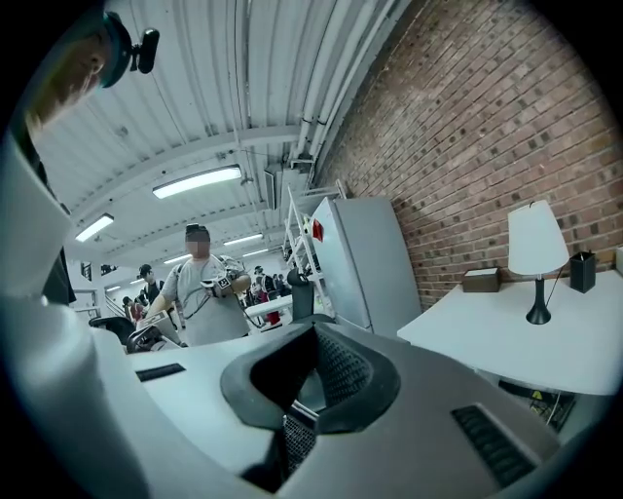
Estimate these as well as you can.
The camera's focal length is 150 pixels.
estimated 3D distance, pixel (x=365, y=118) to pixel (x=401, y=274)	137.9 centimeters
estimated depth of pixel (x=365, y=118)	102.3 centimeters
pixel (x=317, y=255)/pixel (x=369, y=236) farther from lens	pixel (x=317, y=255)
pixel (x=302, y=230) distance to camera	141.4 centimeters
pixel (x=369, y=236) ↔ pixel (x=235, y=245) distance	443.3 centimeters
